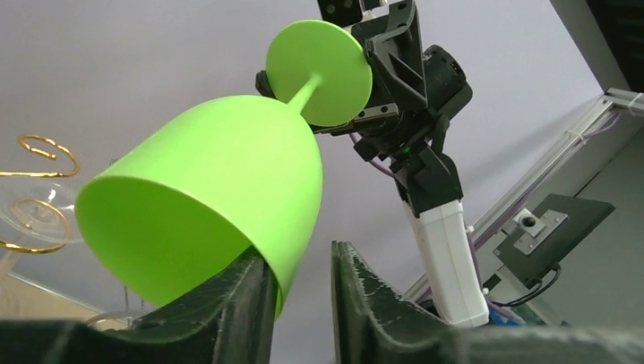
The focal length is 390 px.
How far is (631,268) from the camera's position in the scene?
2595 millimetres

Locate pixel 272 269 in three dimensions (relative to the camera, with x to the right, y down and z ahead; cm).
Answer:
(-1.6, 2.8, 12.4)

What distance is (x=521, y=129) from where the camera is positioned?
0.77 m

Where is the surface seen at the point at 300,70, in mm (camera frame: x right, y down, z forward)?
(-14, -75, 258)

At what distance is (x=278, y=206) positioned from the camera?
0.453 ft

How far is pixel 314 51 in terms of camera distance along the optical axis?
0.25 m

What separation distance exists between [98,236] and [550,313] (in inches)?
129.46

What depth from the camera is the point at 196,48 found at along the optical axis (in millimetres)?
602

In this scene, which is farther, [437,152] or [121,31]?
[121,31]

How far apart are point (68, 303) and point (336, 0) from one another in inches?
25.18

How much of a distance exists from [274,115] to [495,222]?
2.521 feet

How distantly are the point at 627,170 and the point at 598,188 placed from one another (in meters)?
0.25

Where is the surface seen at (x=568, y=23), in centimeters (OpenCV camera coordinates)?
(156.8, -100.9, 241.5)

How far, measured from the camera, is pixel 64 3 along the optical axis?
1.764 ft

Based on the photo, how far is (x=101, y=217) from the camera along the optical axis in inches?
5.85

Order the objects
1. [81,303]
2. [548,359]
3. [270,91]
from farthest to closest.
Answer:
[81,303], [270,91], [548,359]

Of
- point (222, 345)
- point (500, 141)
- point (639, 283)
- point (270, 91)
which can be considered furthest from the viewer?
point (639, 283)

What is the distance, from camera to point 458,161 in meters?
0.76

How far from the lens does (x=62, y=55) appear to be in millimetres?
560

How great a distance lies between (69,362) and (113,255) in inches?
5.61

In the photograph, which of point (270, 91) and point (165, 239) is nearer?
point (165, 239)

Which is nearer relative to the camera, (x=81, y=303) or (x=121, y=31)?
(x=121, y=31)

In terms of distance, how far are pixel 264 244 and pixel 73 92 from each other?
601 millimetres
